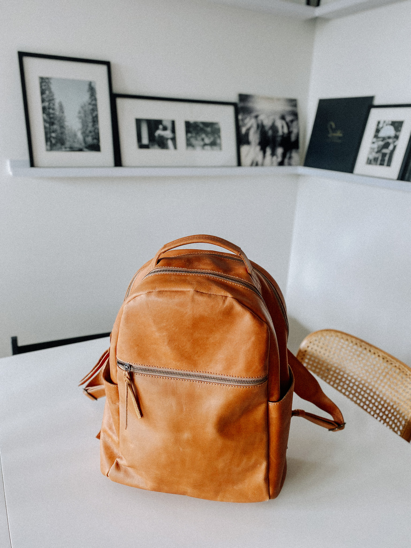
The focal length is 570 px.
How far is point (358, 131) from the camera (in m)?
2.33
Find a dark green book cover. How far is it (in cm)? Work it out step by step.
Location: (337, 133)
Edge pixels: (322, 168), (354, 97)
Apparent span = sqrt((354 - 322)**2 + (168 - 97)**2) = 78 px
True span ~ 34.1 cm
Distance from the camera = focal length * true span / apparent span = 570 * 34.1 / 78 = 249.2 cm
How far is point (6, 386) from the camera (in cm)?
162.9
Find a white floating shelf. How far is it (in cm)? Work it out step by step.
Location: (136, 171)
Edge pixels: (8, 171), (298, 171)
Apparent span = 298 - 8 = 290 px
True span ~ 113.4 cm
Distance from the camera = focal length * true span / apparent span = 570 * 113.4 / 290 = 222.9 cm
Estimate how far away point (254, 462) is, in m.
1.34
